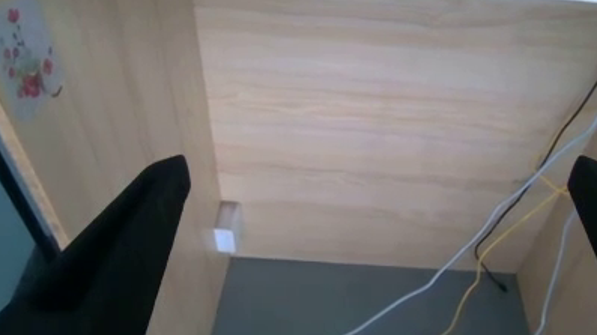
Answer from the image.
Which is the far one, pixel (421, 326) or pixel (247, 62)? Reply in plain English.
=> Farther: pixel (421, 326)
How much farther from the viewer is pixel (226, 326) than pixel (414, 107)? Roughly is fine. Reply in plain English.
=> 24 centimeters behind.
What's the range from the camera to pixel (463, 164)? Roughly is fine. Reply in plain English.
=> I'd say 105 centimeters.
So how far away from us is pixel (469, 179) in this picture? Roughly is fine. Reply in plain English.
=> About 107 centimeters from the camera.
Compute the depth of pixel (373, 326) in camera coordinates. Roughly is fine. Reply in plain English.
=> I'd estimate 119 centimeters.
